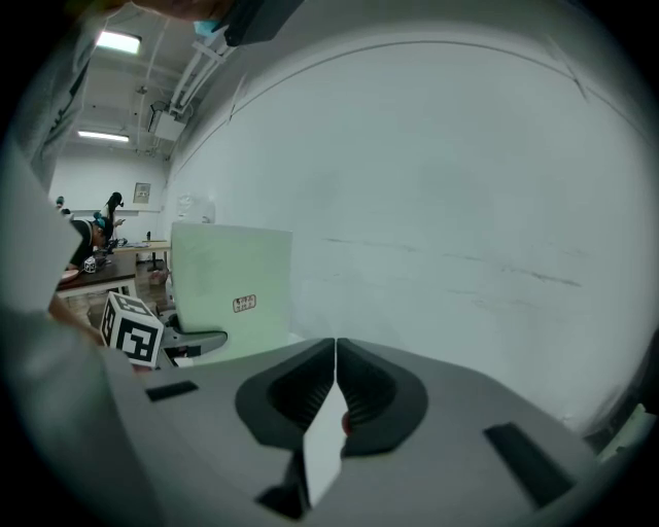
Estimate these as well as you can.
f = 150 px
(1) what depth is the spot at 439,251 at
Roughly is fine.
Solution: 0.42 metres.
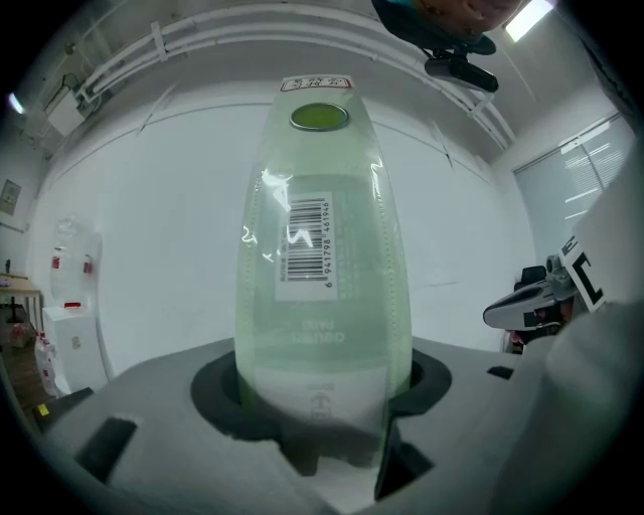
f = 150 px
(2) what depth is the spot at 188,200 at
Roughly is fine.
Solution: 0.51 metres.
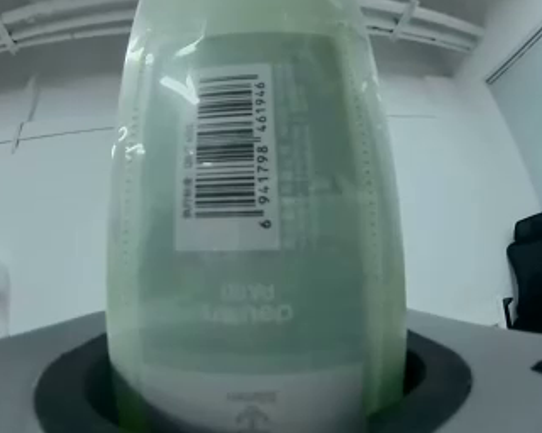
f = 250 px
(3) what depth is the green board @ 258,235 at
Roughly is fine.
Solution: 0.06 metres.
